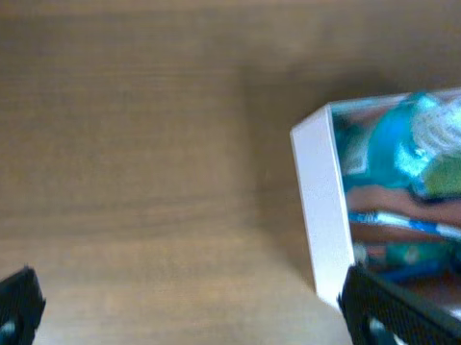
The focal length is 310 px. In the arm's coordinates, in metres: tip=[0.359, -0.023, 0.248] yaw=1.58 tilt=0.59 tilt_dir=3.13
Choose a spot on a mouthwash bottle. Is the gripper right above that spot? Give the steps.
Mouthwash bottle: at (429, 129)
Spot straight below the gripper: (189, 234)
Offset right in the image ≈ 0.164 m
Offset up in the image ≈ 0.081 m
Image right, in the arm's axes = (cos(yaw), sin(yaw)) = (cos(1.58), sin(1.58)) = (-0.009, 1.000)
Image up, in the arm's axes = (-sin(yaw), cos(yaw)) = (-1.000, -0.009)
Move = offset right × image right + offset up × image up = 0.164 × (-0.009, 1.000) + 0.081 × (-1.000, -0.009) = (-0.082, 0.163) m
Target = tip + move = (0.359, -0.023) + (-0.082, 0.163) = (0.277, 0.140) m
Distance to move = √((-0.082)² + 0.163²) = 0.182 m
Lined up (within 0.02 m)? 0.182 ≥ 0.02, so no
